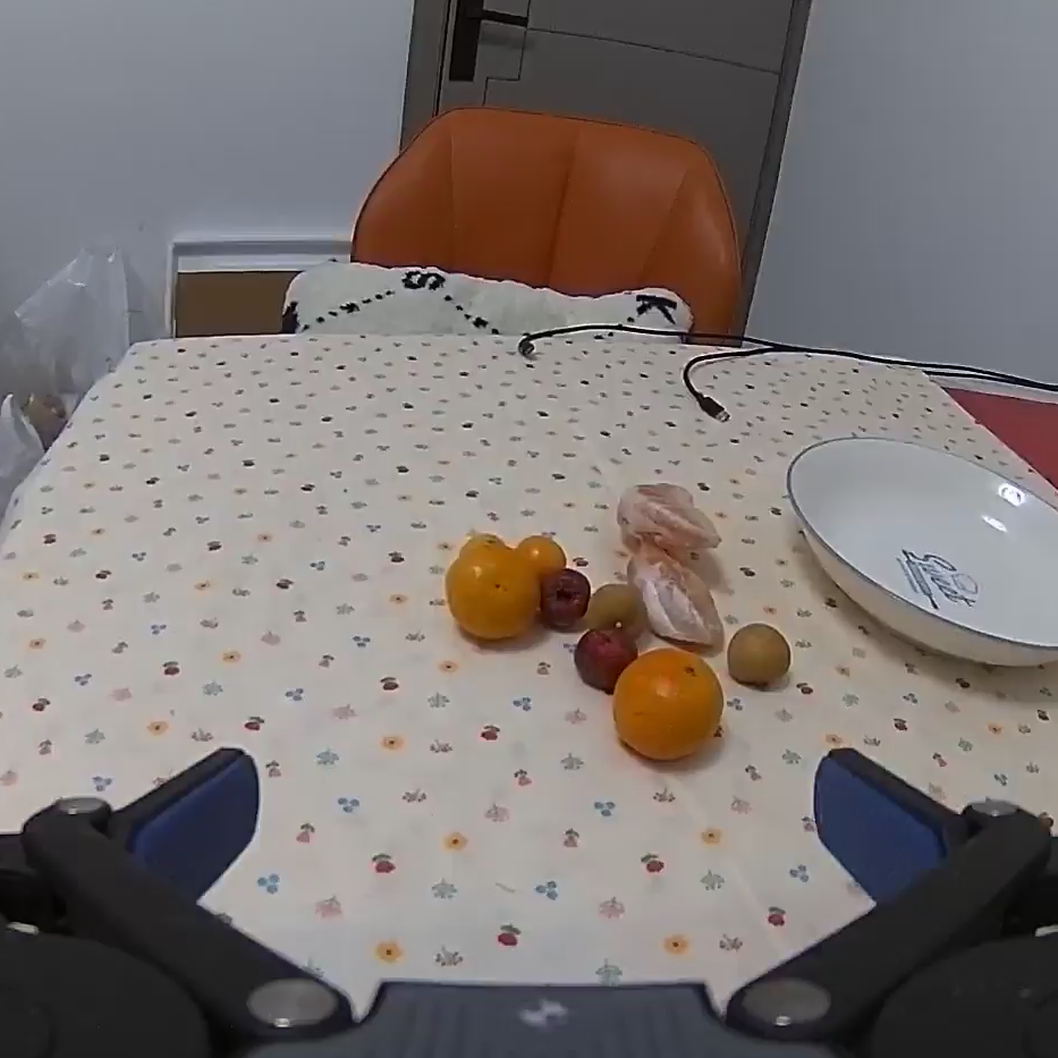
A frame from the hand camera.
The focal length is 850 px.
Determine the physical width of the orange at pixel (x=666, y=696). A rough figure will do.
41 millimeters
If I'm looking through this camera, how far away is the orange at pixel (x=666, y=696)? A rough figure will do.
299 millimeters
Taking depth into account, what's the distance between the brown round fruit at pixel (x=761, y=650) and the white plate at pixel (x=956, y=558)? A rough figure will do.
194 millimeters
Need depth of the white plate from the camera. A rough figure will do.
460 millimeters
